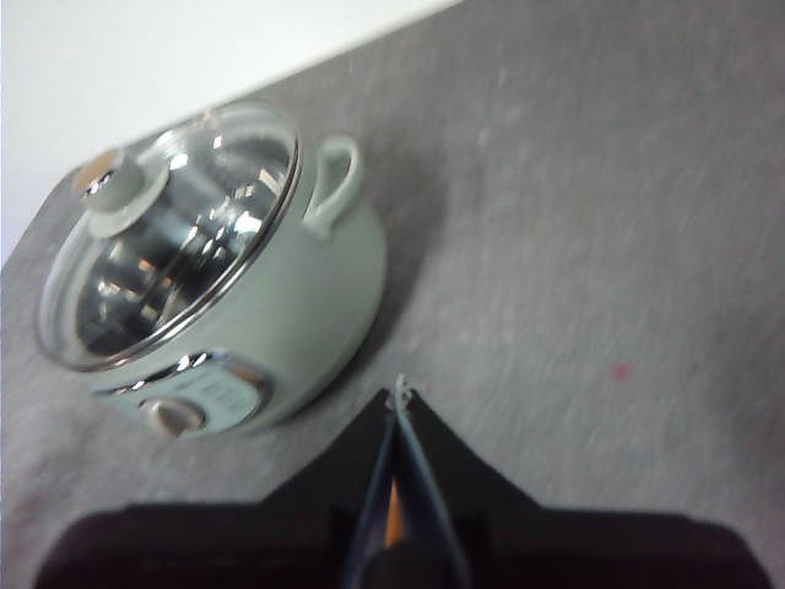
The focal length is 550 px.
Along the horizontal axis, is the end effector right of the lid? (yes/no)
yes

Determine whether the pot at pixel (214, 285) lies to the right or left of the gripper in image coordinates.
left

